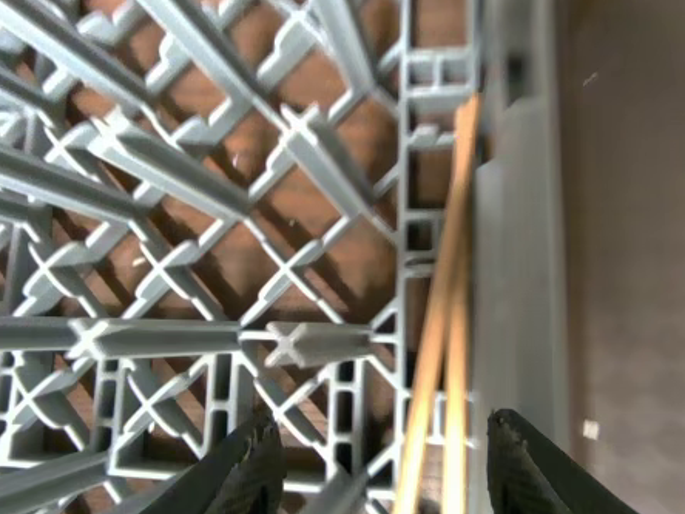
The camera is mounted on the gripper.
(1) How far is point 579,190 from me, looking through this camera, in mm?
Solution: 191
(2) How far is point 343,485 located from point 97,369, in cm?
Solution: 11.2
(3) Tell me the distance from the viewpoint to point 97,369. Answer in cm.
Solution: 20.9
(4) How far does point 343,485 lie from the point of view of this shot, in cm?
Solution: 16.7
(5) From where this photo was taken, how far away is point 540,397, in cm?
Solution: 9.6
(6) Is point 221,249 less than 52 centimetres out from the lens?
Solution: Yep
